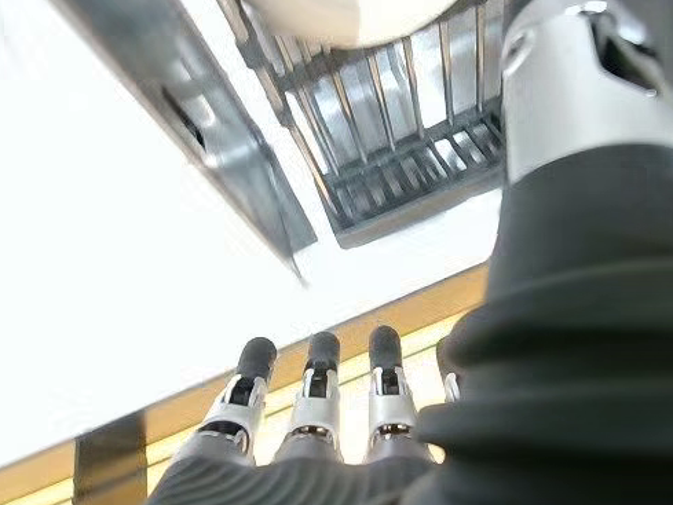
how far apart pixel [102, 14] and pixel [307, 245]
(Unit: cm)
23.5 centimeters.
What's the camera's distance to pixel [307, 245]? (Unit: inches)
15.2 inches.
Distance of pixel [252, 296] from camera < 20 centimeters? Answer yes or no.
No.
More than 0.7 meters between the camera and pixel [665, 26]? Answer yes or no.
No.
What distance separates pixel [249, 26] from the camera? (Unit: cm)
26.7 centimeters.
